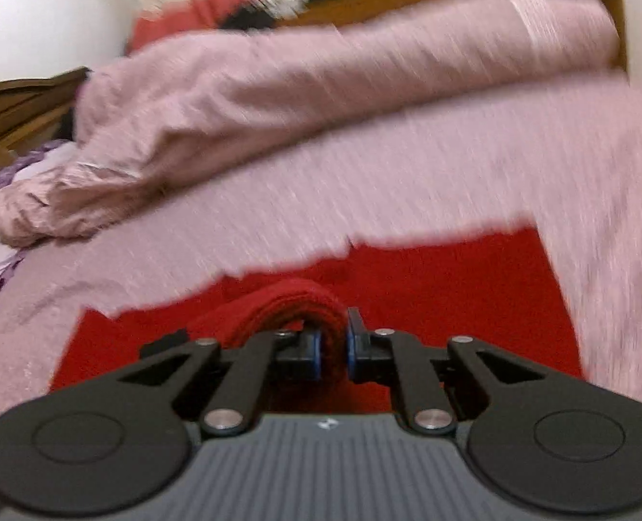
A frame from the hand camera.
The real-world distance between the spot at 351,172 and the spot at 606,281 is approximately 0.364 metres.
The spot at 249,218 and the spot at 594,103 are 0.606 metres apart.
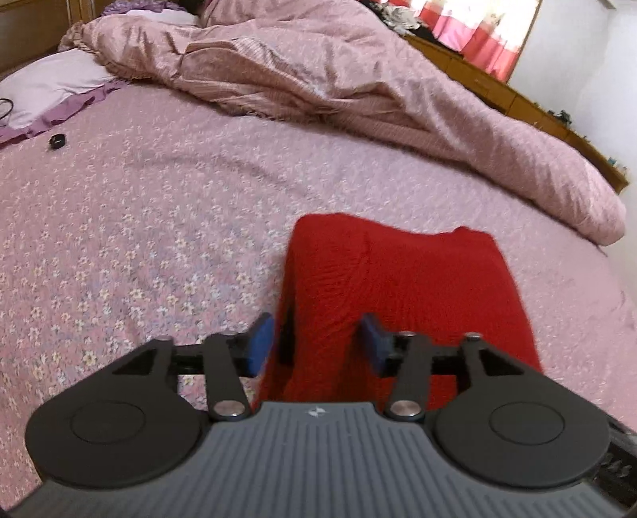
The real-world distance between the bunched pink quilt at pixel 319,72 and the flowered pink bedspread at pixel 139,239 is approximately 0.462 metres.
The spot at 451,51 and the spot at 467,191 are 2.070 metres apart.
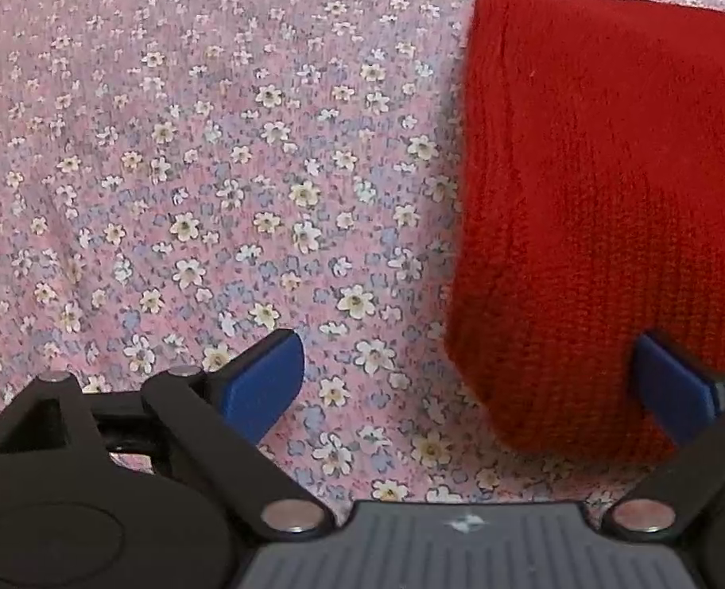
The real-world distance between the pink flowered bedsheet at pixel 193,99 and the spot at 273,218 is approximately 0.079 metres.
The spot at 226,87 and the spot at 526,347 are 0.178 metres apart.
